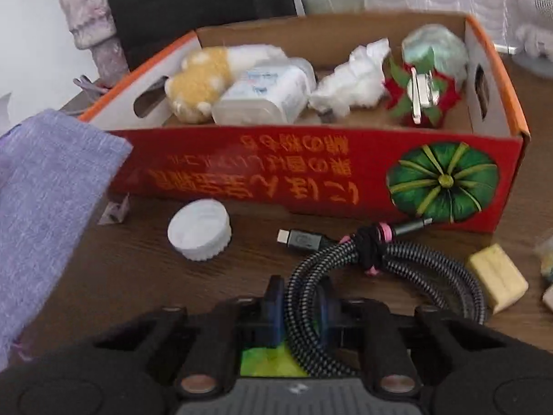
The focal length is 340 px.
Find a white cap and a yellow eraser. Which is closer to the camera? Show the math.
White cap: pixel (198, 231), depth ≈ 20.5 cm
Yellow eraser: pixel (499, 281), depth ≈ 14.7 cm
Compare the depths: 14.7 < 20.5
Answer: yellow eraser
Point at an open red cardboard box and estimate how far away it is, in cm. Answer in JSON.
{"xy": [253, 172], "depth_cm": 20.1}
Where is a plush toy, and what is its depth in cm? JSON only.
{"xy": [203, 76], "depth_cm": 30.7}
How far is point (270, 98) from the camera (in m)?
0.26
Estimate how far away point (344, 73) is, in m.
0.29
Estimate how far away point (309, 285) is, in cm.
13.3
